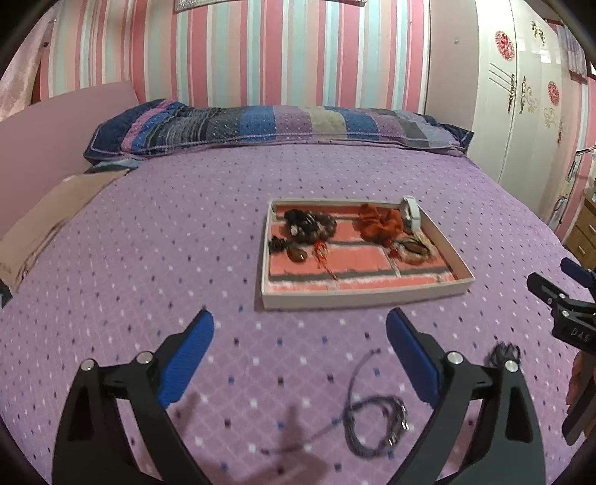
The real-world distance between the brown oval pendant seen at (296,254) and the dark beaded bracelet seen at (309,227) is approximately 2 inches.
